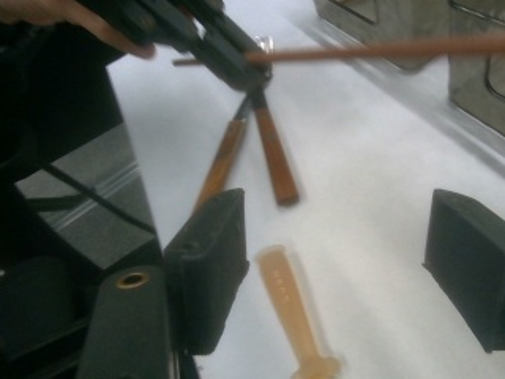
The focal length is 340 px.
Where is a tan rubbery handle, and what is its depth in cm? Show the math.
Pixel: (275, 264)
Edges: (276, 309), (300, 301)
Apparent size = sqrt((300 - 276)^2 + (309 - 301)^2) = 25 px
Actual size: about 1.5 cm
Distance from the camera = focal length * actual size / apparent size = 340 * 1.5 / 25 = 20.4 cm
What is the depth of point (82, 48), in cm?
111.7
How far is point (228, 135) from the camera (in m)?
0.28
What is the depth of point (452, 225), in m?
0.09
